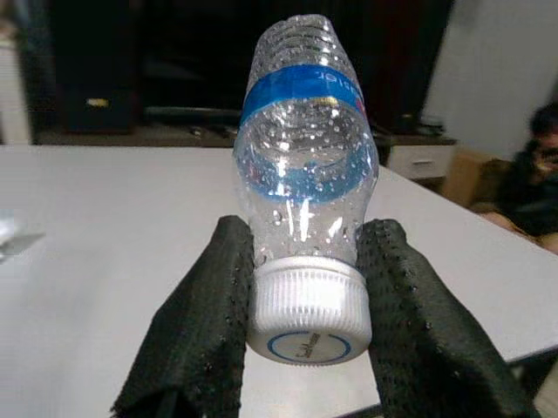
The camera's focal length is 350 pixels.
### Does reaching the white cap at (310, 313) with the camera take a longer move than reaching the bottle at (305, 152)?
No

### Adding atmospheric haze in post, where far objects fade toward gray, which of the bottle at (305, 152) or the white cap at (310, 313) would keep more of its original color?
The white cap

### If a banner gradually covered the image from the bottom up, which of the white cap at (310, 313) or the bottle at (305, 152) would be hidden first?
The white cap

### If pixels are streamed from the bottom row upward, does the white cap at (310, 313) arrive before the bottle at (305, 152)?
Yes

